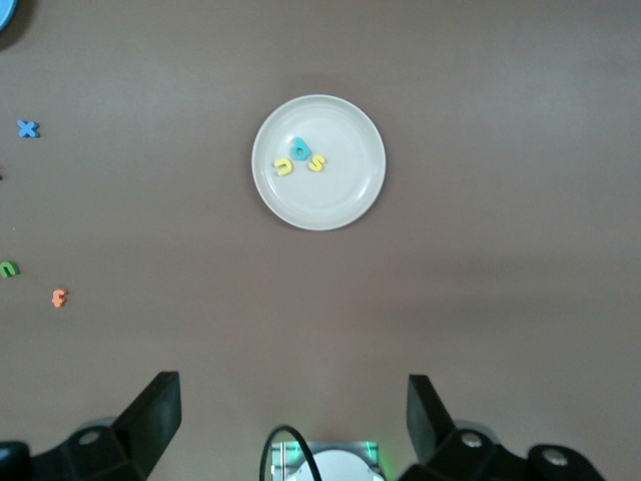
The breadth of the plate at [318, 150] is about 7.8 in.
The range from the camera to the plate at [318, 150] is 23.2 in.
